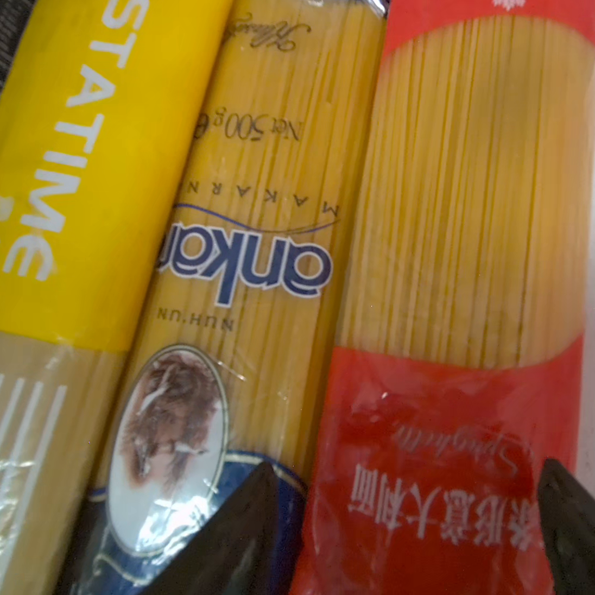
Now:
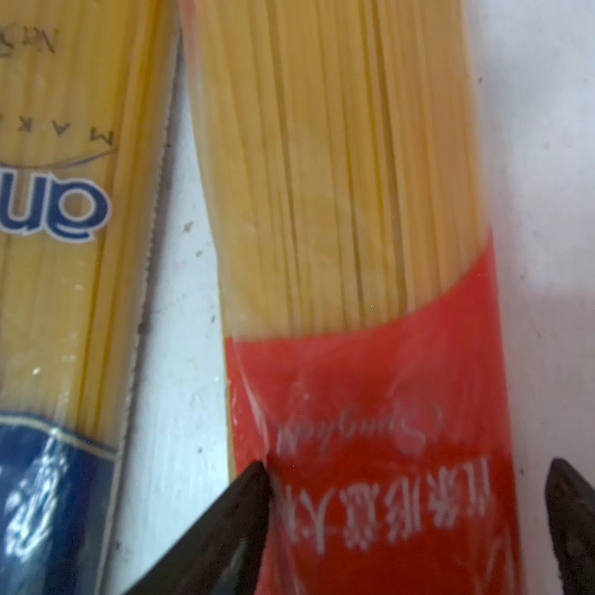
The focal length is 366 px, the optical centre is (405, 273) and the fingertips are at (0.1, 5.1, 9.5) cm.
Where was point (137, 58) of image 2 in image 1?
[361, 148]
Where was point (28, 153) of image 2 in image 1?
[270, 220]
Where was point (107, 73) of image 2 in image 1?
[338, 158]
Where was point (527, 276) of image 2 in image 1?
out of view
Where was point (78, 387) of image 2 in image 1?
[297, 430]
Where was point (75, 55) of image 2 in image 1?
[311, 143]
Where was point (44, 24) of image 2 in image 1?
[290, 117]
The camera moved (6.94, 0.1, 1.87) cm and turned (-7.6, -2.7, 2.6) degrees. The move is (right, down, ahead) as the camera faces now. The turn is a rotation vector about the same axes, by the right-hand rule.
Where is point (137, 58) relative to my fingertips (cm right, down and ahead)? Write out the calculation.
Match in image 1: (361, 148)
Lens distortion: small
Corrected for the turn = (361, 148) rotated by (7.6, 2.7, -2.6) degrees = (369, 94)
Shift in x = 369 − 137 = 232 px
Pixels from centre = 369 − 405 = -36 px
Depth = (focal length × move right − pixels from centre × move ahead) / shift = (366 × 6.94 − (-36) × 1.87) / 232 = (2540.04 − (-67.32)) / 232 = 2607.36 / 232 = 11.2 cm
Right of the camera ≈ -8.2 cm
Down from the camera ≈ -6.2 cm
Offset = (right, down, depth) − fingertips = (-8.2, -6.2, 11.2) − (0.1, 5.1, 9.5) = (-8.3, -11.3, 1.7) cm
Between the fingers? no
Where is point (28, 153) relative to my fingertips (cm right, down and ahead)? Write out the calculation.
Match in image 1: (270, 220)
Lens distortion: small
Corrected for the turn = (270, 220) rotated by (7.6, 2.7, -2.6) degrees = (283, 176)
Shift in x = 283 − 28 = 255 px
Pixels from centre = 283 − 405 = -122 px
Depth = (focal length × move right − pixels from centre × move ahead) / shift = (366 × 6.94 − (-122) × 1.87) / 255 = (2540.04 − (-228.14)) / 255 = 2768.18 / 255 = 10.9 cm
Right of the camera ≈ -11.3 cm
Down from the camera ≈ -3.4 cm
Offset = (right, down, depth) − fingertips = (-11.3, -3.4, 10.9) − (0.1, 5.1, 9.5) = (-11.4, -8.5, 1.4) cm
Between the fingers? no
